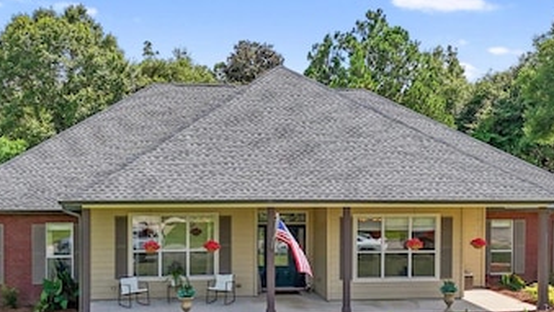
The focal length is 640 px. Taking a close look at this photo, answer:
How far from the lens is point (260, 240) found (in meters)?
16.4

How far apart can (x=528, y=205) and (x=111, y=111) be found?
12.5 meters

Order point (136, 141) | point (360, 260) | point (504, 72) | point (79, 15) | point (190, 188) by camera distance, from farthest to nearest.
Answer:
1. point (504, 72)
2. point (79, 15)
3. point (136, 141)
4. point (360, 260)
5. point (190, 188)

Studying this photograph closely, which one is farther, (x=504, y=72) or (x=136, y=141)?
(x=504, y=72)

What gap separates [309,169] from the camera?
14458 mm

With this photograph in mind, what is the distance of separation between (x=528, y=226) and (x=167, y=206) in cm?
1136

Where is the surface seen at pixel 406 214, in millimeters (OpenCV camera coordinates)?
(3129, 1447, 15739)

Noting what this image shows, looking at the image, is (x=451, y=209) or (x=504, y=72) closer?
(x=451, y=209)

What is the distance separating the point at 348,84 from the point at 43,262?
29093mm

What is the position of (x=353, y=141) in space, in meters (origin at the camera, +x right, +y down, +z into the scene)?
(1.88, -0.34, 16.03)

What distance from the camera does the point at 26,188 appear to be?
53.3ft

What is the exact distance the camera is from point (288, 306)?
14.9 meters

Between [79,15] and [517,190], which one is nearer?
[517,190]

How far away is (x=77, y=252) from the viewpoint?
15.9 metres

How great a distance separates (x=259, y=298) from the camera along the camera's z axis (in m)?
15.9

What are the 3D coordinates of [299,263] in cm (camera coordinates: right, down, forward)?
(47, 226, 1336)

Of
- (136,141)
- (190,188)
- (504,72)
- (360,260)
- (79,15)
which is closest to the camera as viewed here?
(190,188)

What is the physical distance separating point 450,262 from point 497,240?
11.3 ft

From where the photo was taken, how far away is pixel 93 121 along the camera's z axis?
19.7 metres

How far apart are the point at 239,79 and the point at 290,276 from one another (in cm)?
4046

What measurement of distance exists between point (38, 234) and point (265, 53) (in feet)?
139

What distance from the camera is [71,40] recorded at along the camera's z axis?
1420 inches

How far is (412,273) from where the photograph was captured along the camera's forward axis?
1602cm
